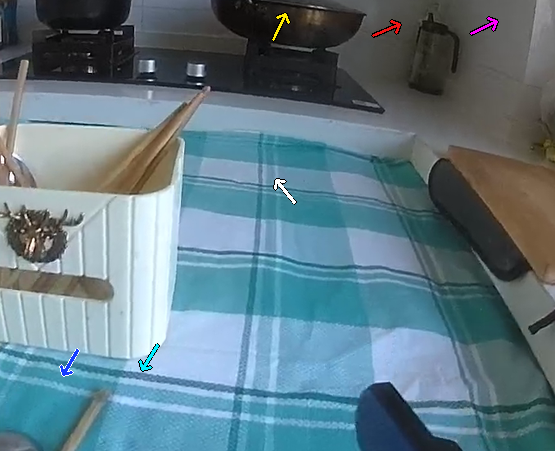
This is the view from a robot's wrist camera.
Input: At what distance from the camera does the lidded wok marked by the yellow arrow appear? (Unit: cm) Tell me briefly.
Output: 85.3 cm or so.
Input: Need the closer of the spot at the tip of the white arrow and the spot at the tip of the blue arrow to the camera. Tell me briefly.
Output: That would be the spot at the tip of the blue arrow.
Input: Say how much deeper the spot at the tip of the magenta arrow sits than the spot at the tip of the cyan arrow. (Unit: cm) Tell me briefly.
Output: Roughly 59.0 cm.
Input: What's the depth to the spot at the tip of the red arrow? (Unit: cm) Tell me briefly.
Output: I'd estimate 123.1 cm.
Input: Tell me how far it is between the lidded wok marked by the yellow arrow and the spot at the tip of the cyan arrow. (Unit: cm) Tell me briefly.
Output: Roughly 72.2 cm.
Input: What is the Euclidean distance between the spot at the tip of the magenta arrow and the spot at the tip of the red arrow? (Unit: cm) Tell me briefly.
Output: Best guess: 36.2 cm.
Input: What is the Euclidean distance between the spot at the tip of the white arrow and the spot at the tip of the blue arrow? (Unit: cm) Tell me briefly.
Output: approx 41.6 cm
